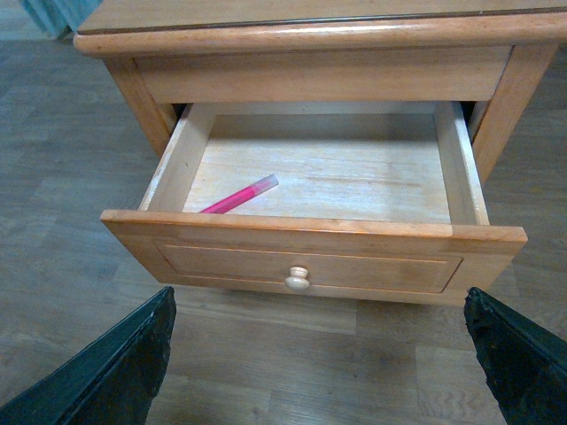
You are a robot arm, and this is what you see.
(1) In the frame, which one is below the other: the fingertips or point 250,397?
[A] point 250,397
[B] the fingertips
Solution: [A] point 250,397
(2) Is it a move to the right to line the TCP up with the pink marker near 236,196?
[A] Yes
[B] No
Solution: [B] No
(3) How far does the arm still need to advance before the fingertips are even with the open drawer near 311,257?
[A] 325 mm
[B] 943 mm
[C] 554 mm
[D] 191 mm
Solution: [D] 191 mm
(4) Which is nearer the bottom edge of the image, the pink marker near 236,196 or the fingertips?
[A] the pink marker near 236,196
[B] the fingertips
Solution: [B] the fingertips
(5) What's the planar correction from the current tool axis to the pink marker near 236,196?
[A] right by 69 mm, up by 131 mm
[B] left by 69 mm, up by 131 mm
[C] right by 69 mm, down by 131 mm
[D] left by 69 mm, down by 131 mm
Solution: [D] left by 69 mm, down by 131 mm
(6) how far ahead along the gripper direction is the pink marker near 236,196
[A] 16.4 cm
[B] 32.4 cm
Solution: [B] 32.4 cm
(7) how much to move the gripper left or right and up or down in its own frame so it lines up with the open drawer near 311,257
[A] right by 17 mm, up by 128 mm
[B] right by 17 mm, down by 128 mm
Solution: [B] right by 17 mm, down by 128 mm
